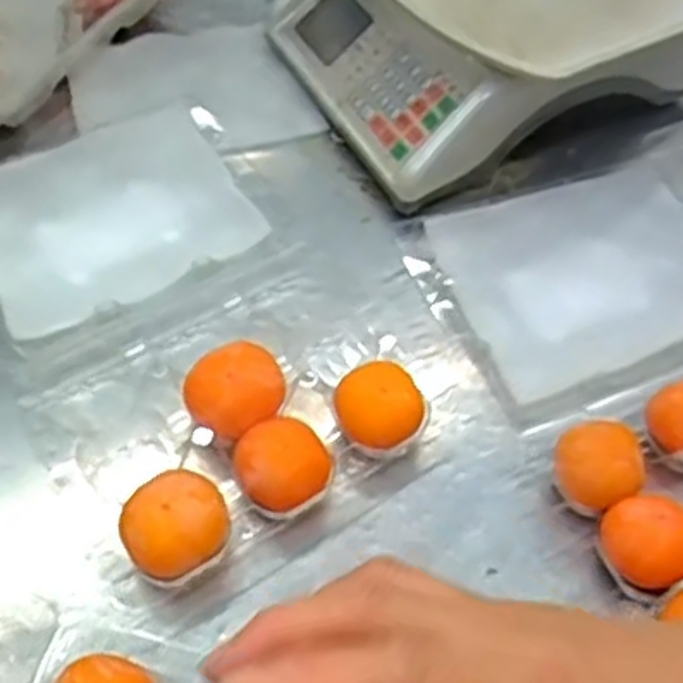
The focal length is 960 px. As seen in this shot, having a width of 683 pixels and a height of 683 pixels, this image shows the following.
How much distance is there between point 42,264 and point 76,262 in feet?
0.074

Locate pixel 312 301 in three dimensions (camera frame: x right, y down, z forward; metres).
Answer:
(-0.020, -0.027, 0.660)

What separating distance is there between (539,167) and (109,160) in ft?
1.088

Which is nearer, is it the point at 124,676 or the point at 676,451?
the point at 124,676

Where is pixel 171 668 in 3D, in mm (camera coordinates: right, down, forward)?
(-89, 171, 527)

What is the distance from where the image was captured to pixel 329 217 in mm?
703

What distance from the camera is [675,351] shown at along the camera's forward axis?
2.052 ft

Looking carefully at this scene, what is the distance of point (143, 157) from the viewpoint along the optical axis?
28.77 inches

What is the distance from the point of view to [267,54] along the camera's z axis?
810mm

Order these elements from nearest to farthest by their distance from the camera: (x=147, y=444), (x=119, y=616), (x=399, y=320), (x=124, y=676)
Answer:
(x=124, y=676), (x=119, y=616), (x=147, y=444), (x=399, y=320)

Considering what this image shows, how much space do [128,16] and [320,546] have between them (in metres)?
0.466

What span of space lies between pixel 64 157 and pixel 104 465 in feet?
0.876

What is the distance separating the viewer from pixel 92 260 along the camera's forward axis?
0.678 metres

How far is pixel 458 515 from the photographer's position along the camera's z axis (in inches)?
22.81

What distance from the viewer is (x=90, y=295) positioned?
25.92 inches

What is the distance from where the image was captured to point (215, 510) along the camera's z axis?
533 millimetres

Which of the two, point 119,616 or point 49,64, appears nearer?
point 119,616

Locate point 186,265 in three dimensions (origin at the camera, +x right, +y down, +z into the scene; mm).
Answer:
(-107, -53, 671)

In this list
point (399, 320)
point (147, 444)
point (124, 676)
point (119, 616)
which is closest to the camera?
point (124, 676)

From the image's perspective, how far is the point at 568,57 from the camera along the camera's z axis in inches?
24.98

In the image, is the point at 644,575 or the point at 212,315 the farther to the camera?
the point at 212,315

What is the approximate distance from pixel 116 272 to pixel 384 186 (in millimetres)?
203

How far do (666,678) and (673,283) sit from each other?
431mm
